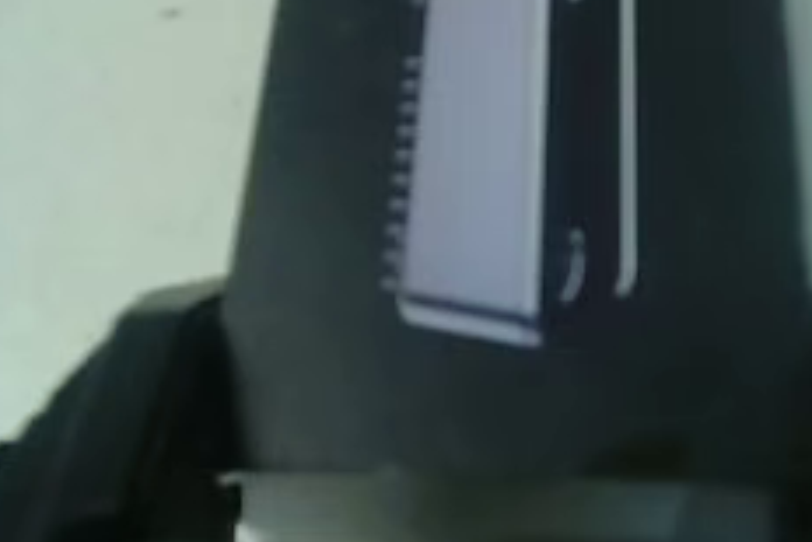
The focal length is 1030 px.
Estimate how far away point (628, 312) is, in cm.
9.8
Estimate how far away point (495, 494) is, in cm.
9.5
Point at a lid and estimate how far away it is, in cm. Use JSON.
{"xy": [512, 68], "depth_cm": 10.9}
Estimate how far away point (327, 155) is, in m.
0.106
